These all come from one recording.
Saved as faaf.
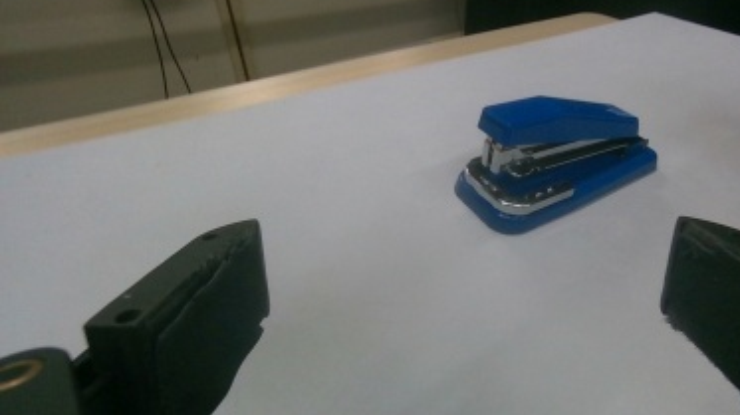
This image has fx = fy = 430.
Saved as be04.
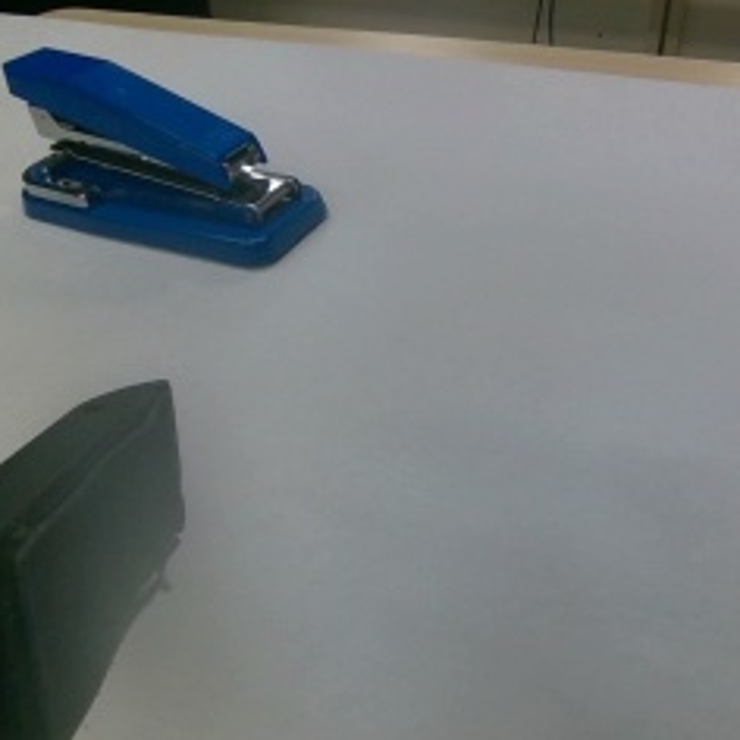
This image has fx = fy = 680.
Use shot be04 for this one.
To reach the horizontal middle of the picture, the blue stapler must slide right.
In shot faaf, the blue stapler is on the right.
